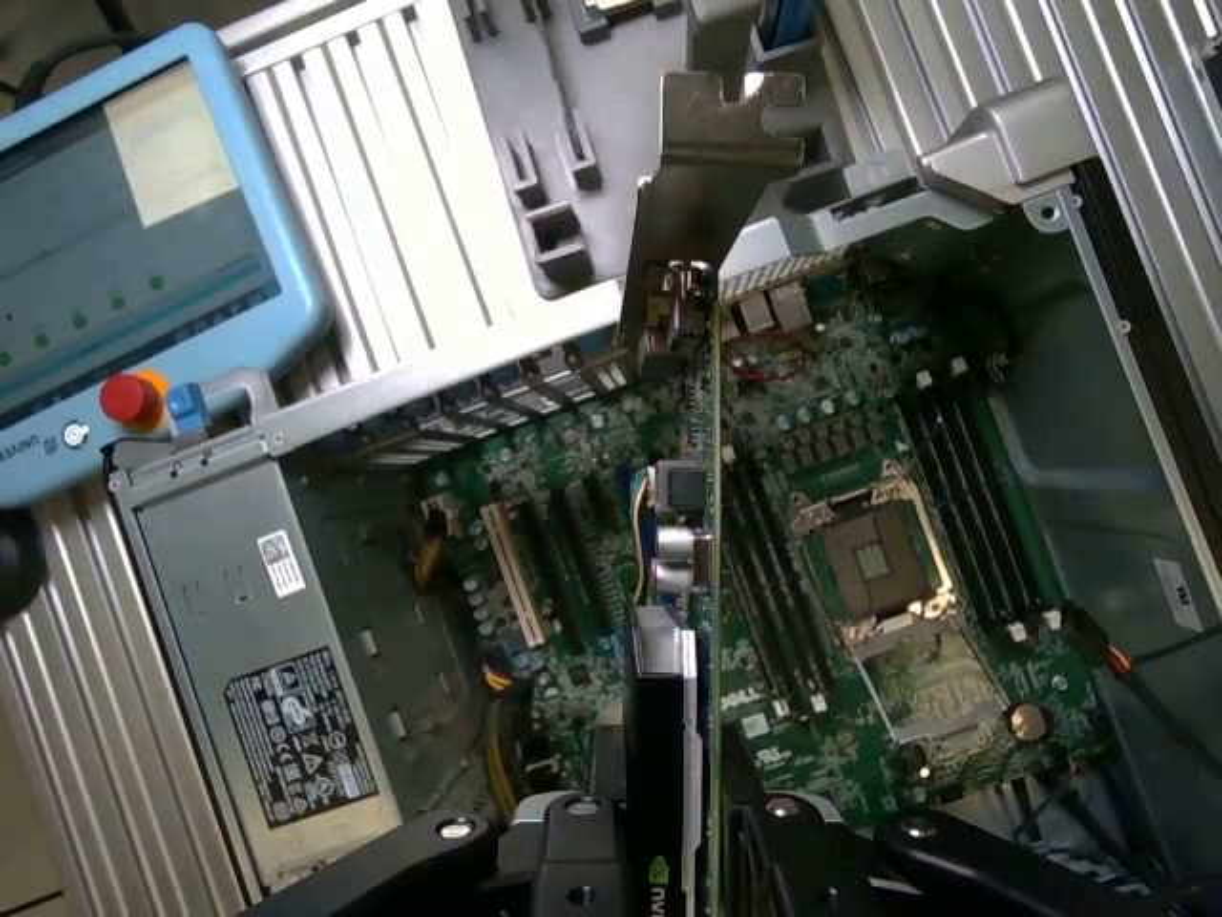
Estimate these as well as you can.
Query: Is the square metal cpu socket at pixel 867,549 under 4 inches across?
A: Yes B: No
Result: A
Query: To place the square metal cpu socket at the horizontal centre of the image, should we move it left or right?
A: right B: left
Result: B
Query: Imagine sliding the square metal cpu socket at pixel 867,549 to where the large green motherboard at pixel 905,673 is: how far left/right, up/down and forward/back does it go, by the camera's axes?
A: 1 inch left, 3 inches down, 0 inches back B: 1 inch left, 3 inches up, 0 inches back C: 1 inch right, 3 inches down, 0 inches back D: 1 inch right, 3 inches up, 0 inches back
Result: C
